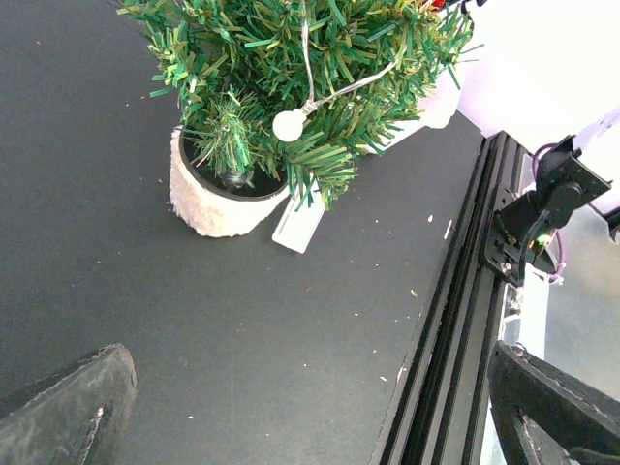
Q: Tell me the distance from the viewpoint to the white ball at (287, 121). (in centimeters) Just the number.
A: 19.3
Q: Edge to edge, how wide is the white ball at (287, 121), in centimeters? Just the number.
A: 1.6
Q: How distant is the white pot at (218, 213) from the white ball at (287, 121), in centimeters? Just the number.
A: 13.4
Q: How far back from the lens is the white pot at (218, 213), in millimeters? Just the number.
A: 304
